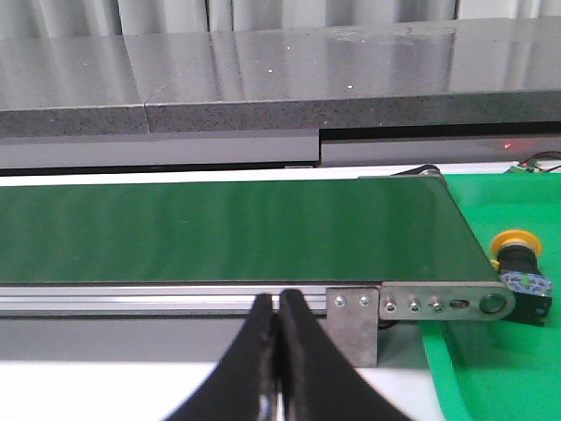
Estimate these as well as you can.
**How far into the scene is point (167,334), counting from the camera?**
0.359 m from the camera.

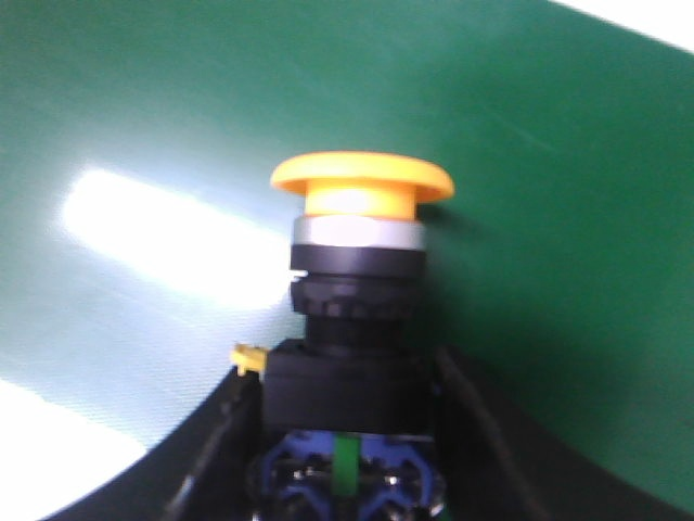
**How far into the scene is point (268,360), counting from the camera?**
0.096 m from the camera.

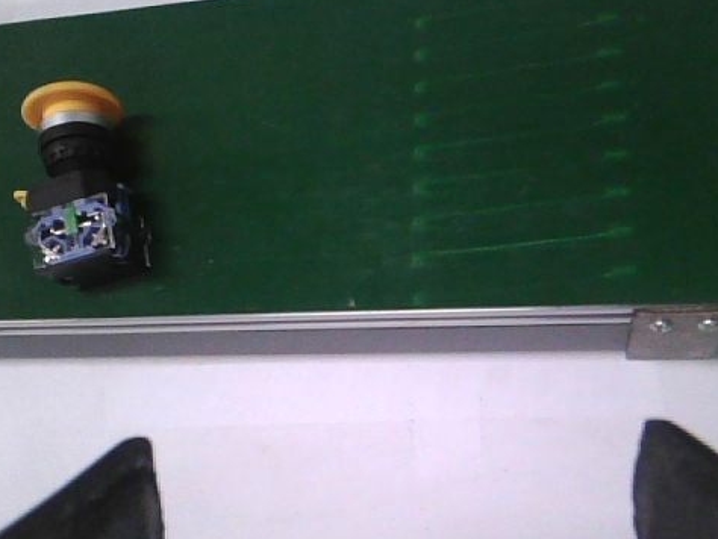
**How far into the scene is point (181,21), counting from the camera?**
0.348 m from the camera.

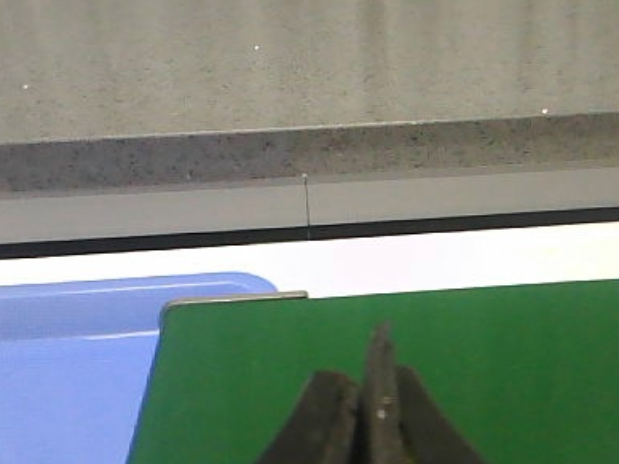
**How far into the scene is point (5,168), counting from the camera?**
0.569 m from the camera.

